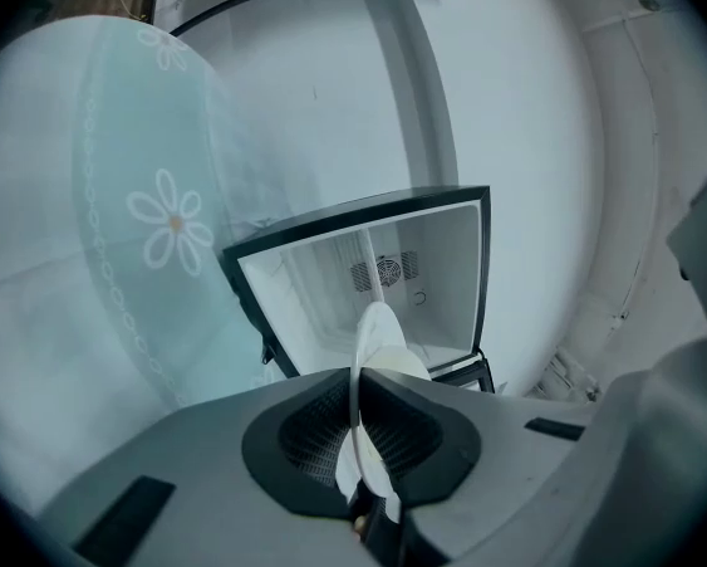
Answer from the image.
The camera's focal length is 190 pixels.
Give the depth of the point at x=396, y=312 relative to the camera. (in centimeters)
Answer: approximately 58.9 cm
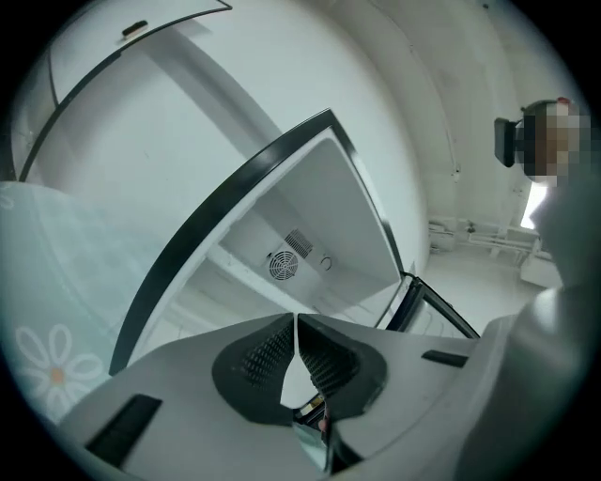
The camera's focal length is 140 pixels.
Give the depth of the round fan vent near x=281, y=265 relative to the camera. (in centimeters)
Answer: approximately 35.9 cm
